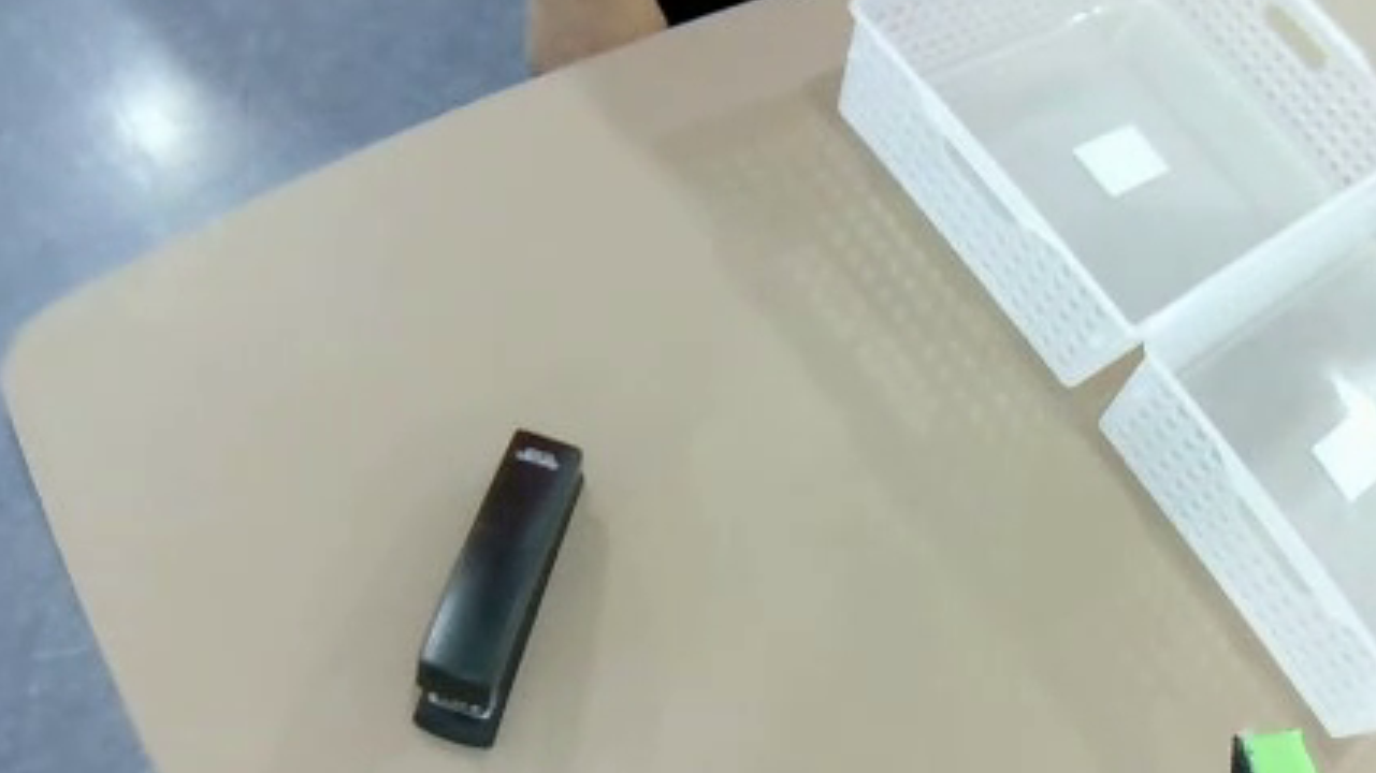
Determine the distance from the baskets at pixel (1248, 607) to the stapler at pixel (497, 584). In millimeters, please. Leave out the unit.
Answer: 337
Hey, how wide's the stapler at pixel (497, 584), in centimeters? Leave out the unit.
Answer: 3.4
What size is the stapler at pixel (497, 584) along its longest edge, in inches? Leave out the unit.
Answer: 4.7
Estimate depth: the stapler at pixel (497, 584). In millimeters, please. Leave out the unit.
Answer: 402
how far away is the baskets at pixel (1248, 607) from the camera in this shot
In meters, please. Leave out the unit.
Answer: 0.520
